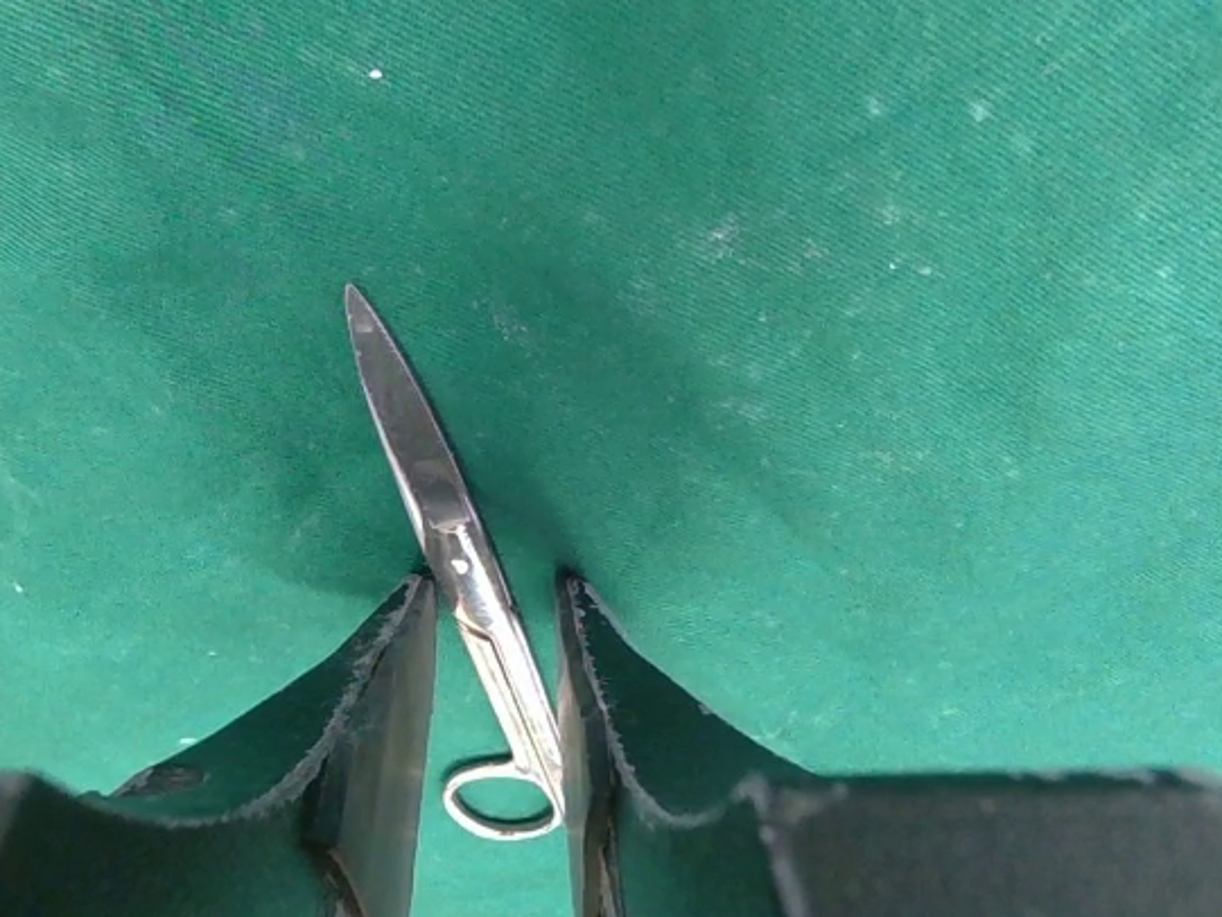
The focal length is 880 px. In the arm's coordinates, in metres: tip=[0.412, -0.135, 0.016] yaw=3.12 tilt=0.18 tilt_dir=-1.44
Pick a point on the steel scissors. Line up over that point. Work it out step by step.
Steel scissors: pixel (448, 527)
Going straight down, the gripper lands at: (496, 590)
Gap right in the picture ≈ -0.007 m
Gap up in the picture ≈ 0.018 m
Picture right, in the arm's axes = (cos(yaw), sin(yaw)) = (cos(3.12), sin(3.12)) = (-1.000, 0.022)
Picture up, in the arm's axes = (-sin(yaw), cos(yaw)) = (-0.022, -1.000)
Move = gap right * picture right + gap up * picture up = -0.007 * (-1.000, 0.022) + 0.018 * (-0.022, -1.000) = (0.007, -0.018) m
Target = tip + move = (0.412, -0.135) + (0.007, -0.018) = (0.419, -0.153) m
Distance to move = sqrt(0.007^2 + (-0.018)^2) = 0.019 m
Lined up to begin with (within 0.02 m)? 0.019 < 0.02, so yes
